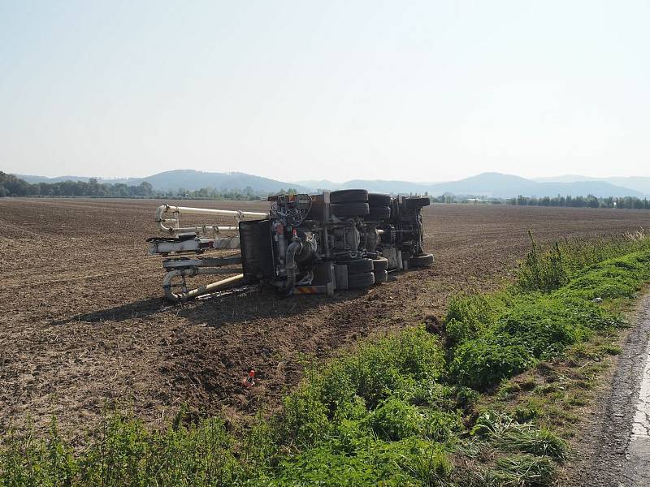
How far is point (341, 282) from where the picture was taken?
11852mm

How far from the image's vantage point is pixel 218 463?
4.26 meters

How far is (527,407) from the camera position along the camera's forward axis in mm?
5184

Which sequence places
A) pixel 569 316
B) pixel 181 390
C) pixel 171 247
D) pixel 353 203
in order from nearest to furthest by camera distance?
1. pixel 181 390
2. pixel 569 316
3. pixel 171 247
4. pixel 353 203

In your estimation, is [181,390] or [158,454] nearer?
[158,454]

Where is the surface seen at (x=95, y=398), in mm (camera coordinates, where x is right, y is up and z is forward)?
(-2574, -1735, 5715)

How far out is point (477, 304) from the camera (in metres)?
8.98

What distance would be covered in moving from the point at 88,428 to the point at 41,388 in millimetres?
1327

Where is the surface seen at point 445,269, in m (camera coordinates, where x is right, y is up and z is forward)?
(3.61, -0.77, 15.27)

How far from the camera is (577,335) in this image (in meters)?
7.08

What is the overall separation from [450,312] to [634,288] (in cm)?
424

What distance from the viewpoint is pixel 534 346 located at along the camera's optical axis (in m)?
6.78

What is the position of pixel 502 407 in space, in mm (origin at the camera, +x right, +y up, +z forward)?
(1838, -1695, 5277)

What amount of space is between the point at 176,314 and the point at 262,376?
3294 mm

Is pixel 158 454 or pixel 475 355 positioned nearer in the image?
pixel 158 454

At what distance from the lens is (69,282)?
12.1 m

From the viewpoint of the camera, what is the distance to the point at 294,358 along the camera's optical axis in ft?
24.3

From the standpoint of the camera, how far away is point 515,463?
13.6ft

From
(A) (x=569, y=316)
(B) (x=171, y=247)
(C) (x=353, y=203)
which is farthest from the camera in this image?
(C) (x=353, y=203)

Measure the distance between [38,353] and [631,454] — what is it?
703 centimetres

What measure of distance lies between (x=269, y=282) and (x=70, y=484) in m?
7.49

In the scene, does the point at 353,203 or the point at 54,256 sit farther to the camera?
the point at 54,256

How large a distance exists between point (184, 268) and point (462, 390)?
21.3 ft
